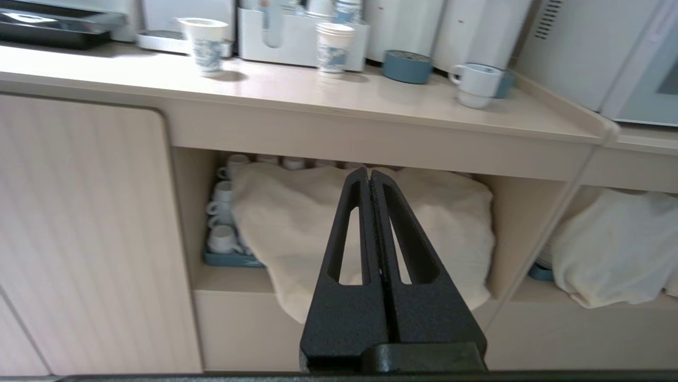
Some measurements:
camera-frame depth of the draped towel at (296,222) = 0.877 meters
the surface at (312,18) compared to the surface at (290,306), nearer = the surface at (312,18)
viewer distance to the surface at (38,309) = 0.813 meters
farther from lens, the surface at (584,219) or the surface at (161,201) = the surface at (584,219)
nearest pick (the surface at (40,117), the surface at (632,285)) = the surface at (40,117)
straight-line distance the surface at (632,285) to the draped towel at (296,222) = 0.993 meters
